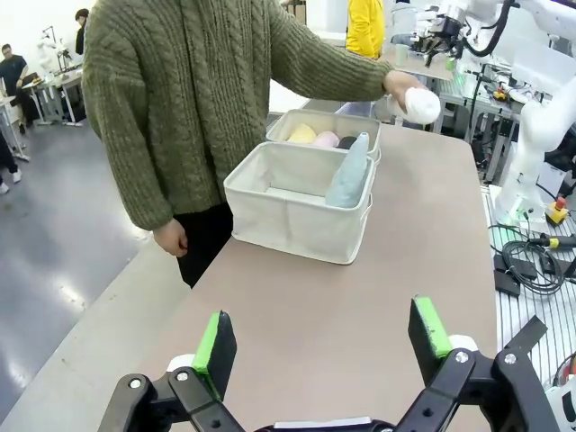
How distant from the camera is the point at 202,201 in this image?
761 millimetres

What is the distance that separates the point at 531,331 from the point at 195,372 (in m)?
0.864

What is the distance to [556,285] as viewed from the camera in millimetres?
694

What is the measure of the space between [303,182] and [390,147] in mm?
405

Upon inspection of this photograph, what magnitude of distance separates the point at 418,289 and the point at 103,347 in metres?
1.509

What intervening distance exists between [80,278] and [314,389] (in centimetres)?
186.3

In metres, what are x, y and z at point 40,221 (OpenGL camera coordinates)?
(-2.070, -0.016, -2.206)

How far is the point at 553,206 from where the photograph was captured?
92.0 centimetres

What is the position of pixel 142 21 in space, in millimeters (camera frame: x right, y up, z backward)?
(-267, 371, -490)

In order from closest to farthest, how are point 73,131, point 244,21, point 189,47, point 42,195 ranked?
1. point 189,47
2. point 244,21
3. point 42,195
4. point 73,131

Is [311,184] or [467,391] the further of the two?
[311,184]

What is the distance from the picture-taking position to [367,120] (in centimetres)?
89.0

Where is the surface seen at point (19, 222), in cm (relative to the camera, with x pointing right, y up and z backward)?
(-235.8, -2.5, -220.7)

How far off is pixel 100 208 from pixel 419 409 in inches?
106.09

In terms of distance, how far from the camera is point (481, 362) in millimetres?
87

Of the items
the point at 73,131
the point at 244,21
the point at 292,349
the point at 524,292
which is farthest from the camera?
the point at 73,131

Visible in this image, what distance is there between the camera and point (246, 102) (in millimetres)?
716

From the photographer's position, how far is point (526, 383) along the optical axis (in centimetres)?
6.9

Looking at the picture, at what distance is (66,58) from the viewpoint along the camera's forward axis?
3.912 meters

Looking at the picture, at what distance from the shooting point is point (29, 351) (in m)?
1.327

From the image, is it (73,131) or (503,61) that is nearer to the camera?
(503,61)

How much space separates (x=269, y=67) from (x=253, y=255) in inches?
18.25

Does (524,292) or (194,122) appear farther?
(524,292)
